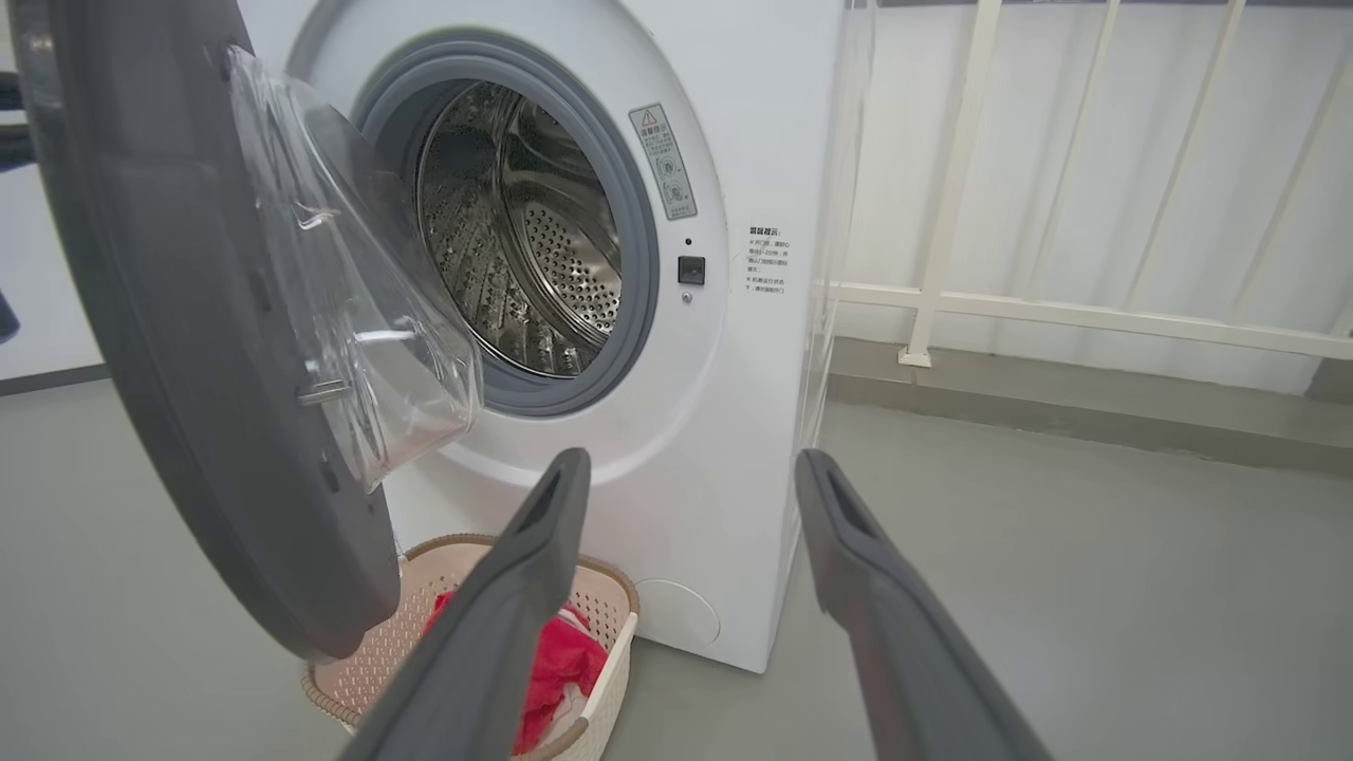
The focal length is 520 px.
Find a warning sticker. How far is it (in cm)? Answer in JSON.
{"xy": [646, 117], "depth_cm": 37.3}
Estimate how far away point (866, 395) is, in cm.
110.8
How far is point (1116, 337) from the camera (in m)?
1.11
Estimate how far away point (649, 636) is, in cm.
58.6
